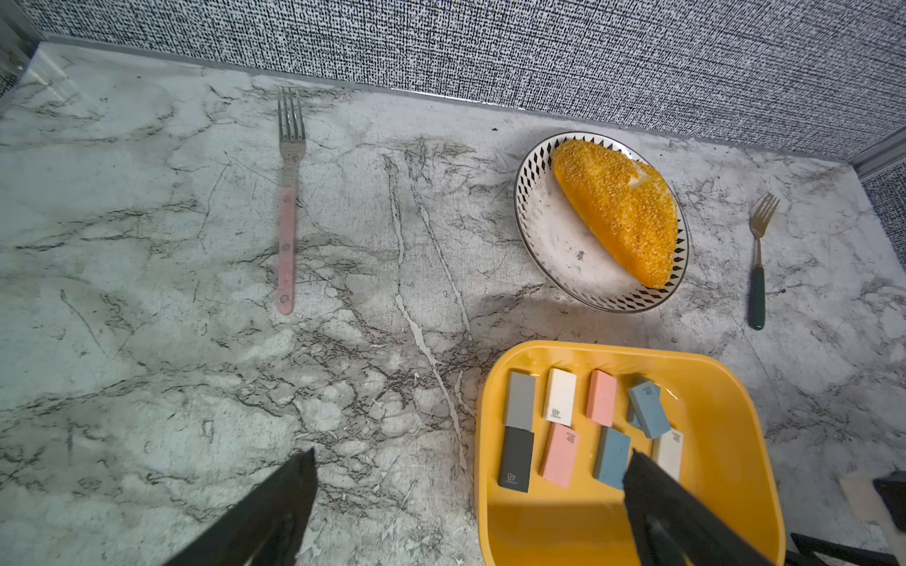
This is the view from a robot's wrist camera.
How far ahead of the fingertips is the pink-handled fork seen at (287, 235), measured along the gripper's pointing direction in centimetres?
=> 22.0 cm in the pointing direction.
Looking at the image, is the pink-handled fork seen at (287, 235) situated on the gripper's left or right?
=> Left, I think.
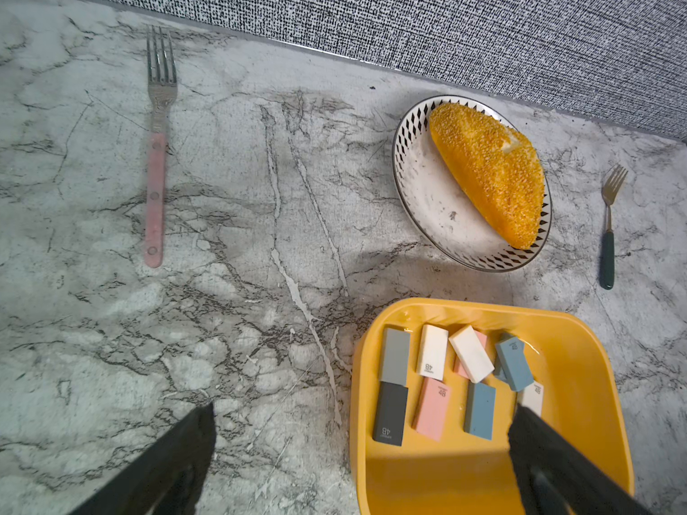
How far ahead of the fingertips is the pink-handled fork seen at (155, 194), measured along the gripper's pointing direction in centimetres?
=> 18.3 cm in the pointing direction.
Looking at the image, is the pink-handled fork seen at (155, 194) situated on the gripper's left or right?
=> Left, I think.
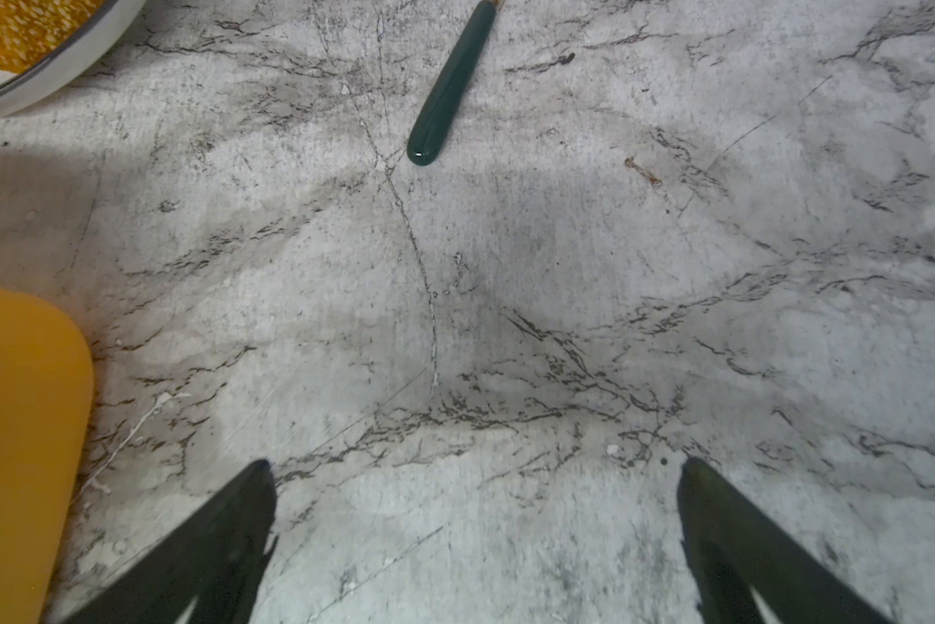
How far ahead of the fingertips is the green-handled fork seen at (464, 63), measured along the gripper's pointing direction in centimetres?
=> 15.0 cm in the pointing direction.
